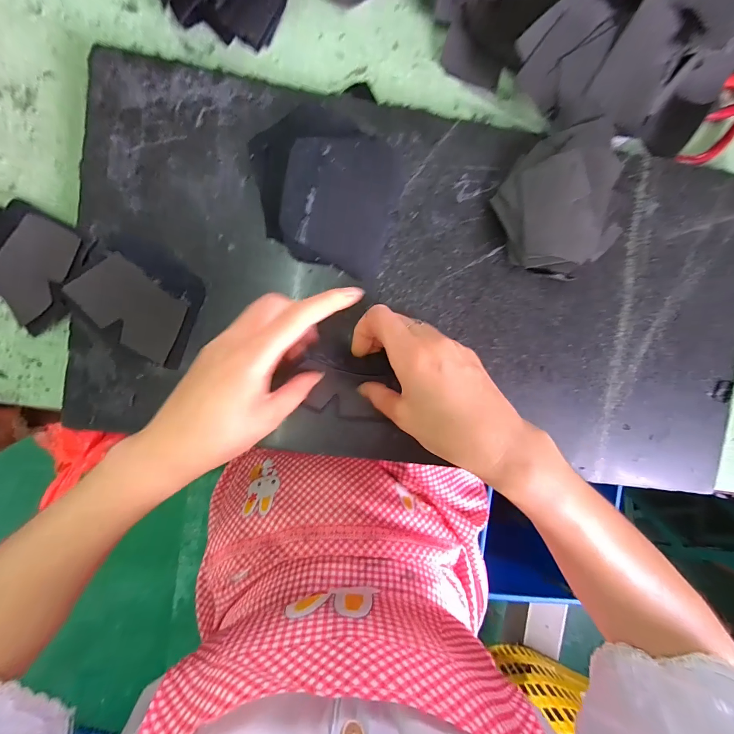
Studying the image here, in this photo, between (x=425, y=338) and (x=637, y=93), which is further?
(x=637, y=93)

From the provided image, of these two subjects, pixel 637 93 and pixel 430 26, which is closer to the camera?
pixel 637 93

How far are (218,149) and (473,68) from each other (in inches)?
9.38

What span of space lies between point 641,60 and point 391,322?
0.29 meters

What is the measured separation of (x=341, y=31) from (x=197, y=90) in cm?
13.9

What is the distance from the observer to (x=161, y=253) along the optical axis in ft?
0.87

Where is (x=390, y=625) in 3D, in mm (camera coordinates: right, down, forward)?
(16, 177, 231)

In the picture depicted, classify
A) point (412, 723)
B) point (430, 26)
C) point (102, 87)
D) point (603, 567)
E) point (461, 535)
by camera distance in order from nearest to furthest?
point (412, 723) < point (603, 567) < point (102, 87) < point (430, 26) < point (461, 535)

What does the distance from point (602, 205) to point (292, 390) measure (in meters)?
0.29

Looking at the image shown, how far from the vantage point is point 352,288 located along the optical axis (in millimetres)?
229

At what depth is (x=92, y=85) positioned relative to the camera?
0.844ft

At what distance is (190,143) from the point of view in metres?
0.27

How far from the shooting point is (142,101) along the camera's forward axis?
26.1cm

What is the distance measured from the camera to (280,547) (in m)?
0.33

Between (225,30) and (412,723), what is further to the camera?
(225,30)

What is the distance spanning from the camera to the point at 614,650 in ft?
0.73

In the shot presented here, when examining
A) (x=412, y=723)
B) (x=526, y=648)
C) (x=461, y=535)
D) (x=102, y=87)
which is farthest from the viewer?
(x=526, y=648)

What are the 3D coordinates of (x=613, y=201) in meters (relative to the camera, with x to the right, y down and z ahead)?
(0.210, -0.140, 0.286)

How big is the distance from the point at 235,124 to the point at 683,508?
5.410 feet

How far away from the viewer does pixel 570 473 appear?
8.47 inches

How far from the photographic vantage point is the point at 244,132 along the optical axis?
0.878 feet

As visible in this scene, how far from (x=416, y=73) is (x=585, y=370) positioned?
0.31 meters

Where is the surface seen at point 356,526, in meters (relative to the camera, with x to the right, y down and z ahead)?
(-0.011, 0.162, 0.340)
